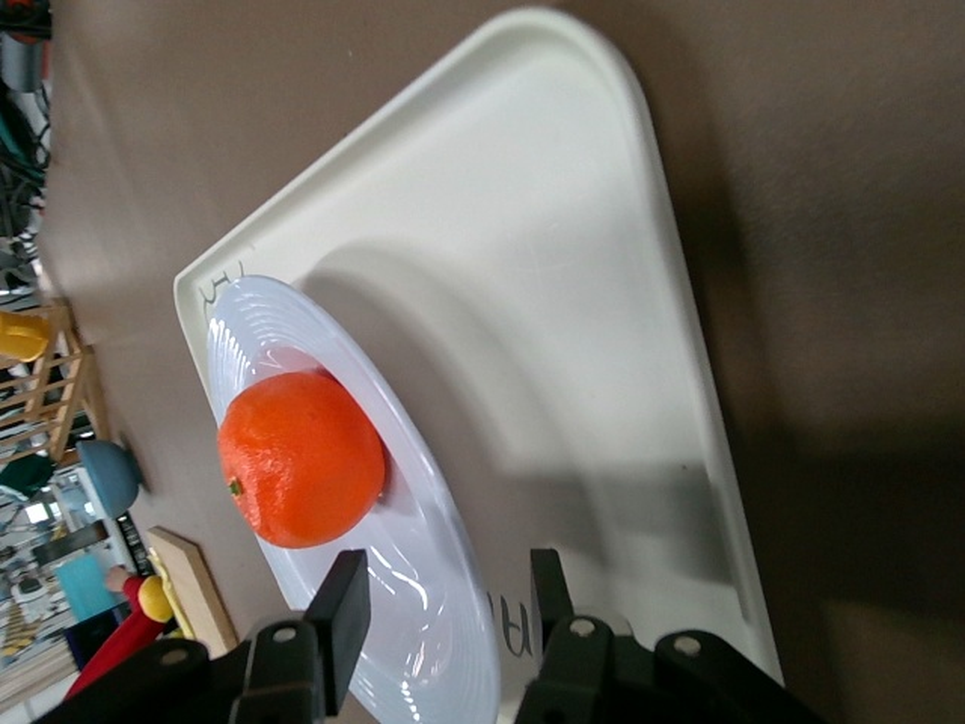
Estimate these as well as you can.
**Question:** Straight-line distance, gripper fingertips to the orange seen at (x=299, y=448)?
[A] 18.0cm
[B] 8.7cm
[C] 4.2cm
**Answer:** B

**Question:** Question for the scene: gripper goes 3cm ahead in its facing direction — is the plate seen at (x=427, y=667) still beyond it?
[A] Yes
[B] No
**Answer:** A

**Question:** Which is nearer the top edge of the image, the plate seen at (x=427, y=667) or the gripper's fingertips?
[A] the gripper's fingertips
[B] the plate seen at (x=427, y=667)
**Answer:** A

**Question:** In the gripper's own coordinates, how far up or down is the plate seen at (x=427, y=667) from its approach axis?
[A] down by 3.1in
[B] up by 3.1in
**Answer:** A

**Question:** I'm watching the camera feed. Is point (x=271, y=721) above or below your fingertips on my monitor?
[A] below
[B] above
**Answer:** A

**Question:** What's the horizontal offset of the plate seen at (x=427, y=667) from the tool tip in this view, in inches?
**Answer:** Left by 0.5in

